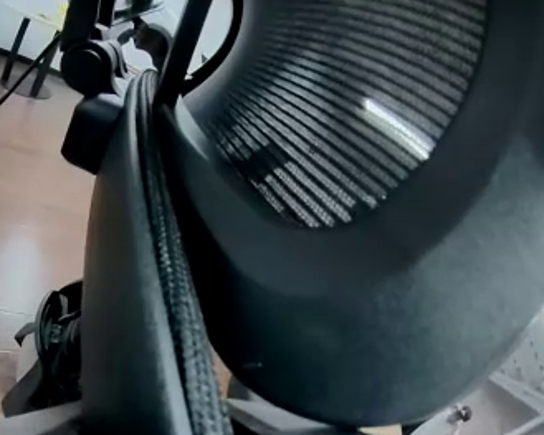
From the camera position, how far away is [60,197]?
117.6 centimetres

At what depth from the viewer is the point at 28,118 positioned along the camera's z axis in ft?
4.55

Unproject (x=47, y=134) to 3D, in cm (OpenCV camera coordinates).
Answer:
(-167.3, -78.1, 144.4)

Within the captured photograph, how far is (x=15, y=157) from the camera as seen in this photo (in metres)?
1.05

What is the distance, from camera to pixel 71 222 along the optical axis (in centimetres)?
113.2

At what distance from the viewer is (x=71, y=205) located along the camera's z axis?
3.980 feet

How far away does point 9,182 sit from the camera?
0.91 m

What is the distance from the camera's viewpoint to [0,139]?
102.9cm

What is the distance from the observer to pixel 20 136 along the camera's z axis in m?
1.20

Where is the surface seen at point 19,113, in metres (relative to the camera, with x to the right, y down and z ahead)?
(-1.907, -1.020, 1.328)

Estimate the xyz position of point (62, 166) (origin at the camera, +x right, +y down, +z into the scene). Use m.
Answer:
(-1.420, -0.452, 1.360)

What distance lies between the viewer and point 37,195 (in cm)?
103.5
